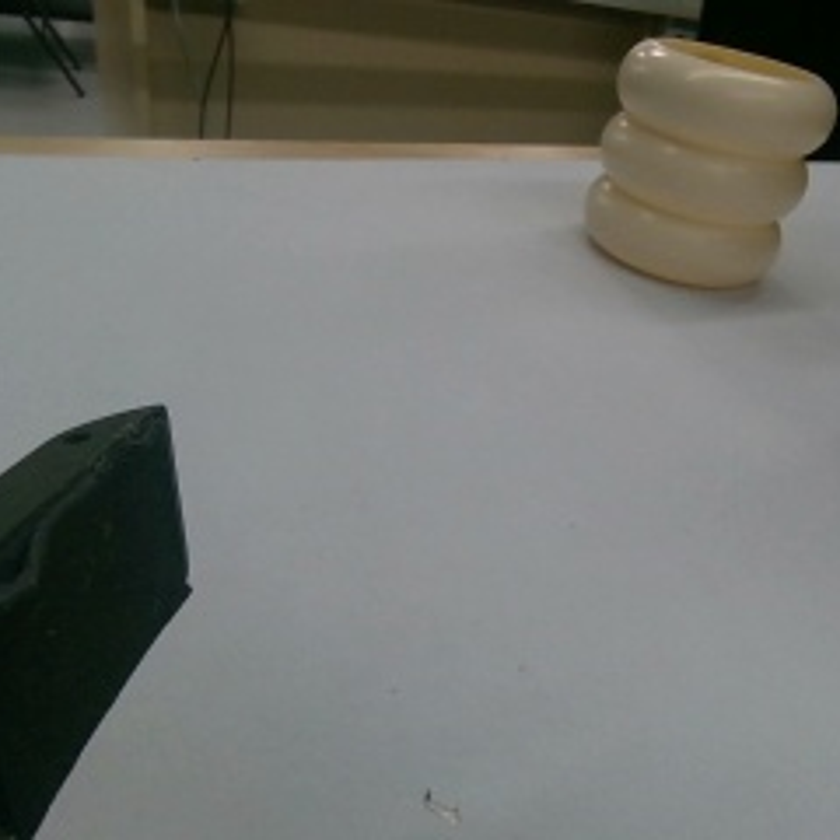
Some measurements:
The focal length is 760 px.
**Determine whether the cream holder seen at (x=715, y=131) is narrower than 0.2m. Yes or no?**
Yes

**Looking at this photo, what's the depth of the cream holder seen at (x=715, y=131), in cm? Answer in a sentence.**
The cream holder seen at (x=715, y=131) appears at a camera distance of 33.6cm.

